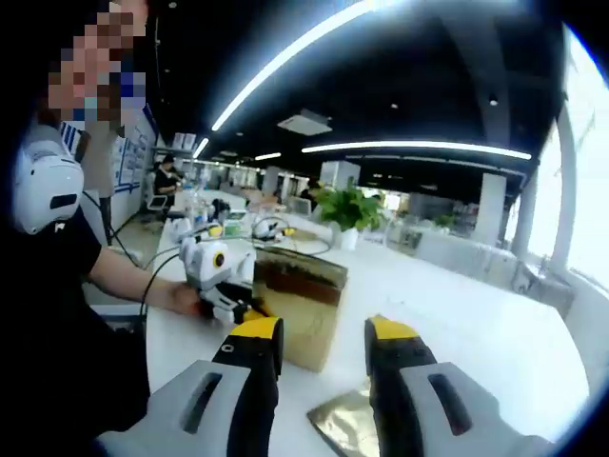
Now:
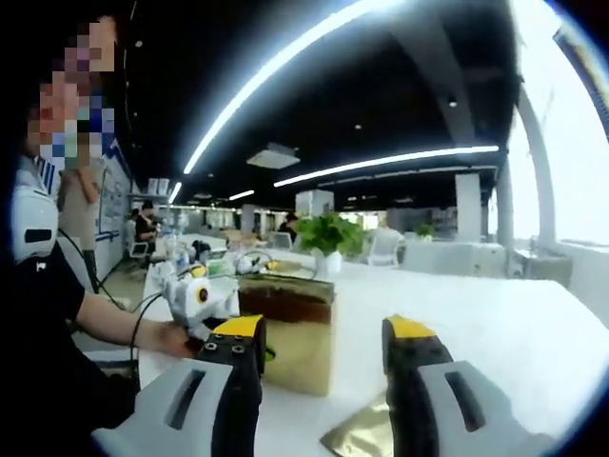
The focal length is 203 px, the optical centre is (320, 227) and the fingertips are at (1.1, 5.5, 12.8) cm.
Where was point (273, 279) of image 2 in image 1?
[290, 254]
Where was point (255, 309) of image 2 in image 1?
[269, 281]
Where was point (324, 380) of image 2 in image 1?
[322, 358]
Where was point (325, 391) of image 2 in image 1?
[320, 369]
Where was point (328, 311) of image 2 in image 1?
[338, 295]
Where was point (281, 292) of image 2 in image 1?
[296, 270]
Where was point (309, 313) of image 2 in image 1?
[320, 294]
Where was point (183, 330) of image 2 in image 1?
[194, 292]
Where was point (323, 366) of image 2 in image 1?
[323, 345]
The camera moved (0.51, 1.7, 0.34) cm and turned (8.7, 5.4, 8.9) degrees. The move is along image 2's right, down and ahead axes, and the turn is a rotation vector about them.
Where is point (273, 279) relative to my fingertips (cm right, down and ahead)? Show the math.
In image 1: (290, 254)
Lens distortion: too large to triangulate
Depth ≈ 23.8 cm
Right of the camera ≈ -5.8 cm
Down from the camera ≈ 6.3 cm
From the fingertips = (right, down, depth) − fingertips = (-5.8, 6.3, 23.8) − (1.1, 5.5, 12.8) = (-6.9, 0.8, 11.0) cm
Between the fingers? no
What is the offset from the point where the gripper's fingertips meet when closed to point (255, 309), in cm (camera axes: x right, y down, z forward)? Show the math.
In image 1: (269, 281)
Lens distortion: too large to triangulate
Depth ≈ 22.5 cm
Right of the camera ≈ -8.0 cm
Down from the camera ≈ 10.1 cm
From the fingertips = (right, down, depth) − fingertips = (-8.0, 10.1, 22.5) − (1.1, 5.5, 12.8) = (-9.1, 4.6, 9.7) cm
Between the fingers? no
